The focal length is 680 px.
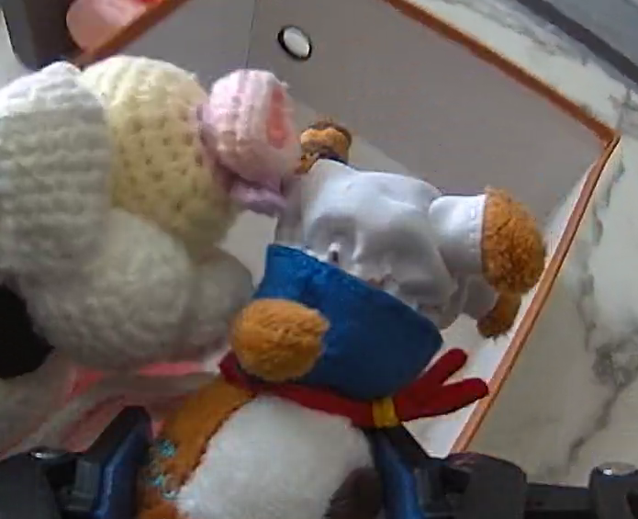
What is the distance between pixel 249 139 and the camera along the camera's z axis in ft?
0.452

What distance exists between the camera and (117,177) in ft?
0.435

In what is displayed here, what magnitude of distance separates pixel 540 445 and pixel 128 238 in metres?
0.290

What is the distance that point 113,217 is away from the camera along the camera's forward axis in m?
0.132

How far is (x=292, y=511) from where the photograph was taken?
10.1cm

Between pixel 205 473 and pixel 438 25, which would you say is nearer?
pixel 205 473

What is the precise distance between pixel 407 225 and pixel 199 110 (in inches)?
2.09

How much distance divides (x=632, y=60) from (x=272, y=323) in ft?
4.273

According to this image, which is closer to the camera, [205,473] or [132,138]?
[205,473]

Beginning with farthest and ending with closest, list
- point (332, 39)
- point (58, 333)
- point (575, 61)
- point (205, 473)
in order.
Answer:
point (575, 61), point (332, 39), point (58, 333), point (205, 473)

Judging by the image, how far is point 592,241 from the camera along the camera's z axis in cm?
42.5

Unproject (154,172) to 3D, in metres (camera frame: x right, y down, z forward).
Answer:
(-0.033, -0.018, 0.134)

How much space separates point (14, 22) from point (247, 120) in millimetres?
315

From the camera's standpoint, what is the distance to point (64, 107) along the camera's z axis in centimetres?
12.5

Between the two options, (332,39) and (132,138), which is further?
(332,39)

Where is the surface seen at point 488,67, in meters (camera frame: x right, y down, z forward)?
(0.085, -0.094, 0.325)

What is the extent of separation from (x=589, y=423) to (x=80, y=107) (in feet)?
1.093

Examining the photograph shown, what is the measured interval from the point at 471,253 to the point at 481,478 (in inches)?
1.64

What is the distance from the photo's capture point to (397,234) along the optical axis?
0.119 m

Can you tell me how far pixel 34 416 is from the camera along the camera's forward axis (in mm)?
136

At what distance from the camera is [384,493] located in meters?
0.107

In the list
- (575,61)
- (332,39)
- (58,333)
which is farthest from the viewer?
(575,61)

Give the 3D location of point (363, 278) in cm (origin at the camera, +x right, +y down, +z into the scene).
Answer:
(0.8, 0.3, 12.0)
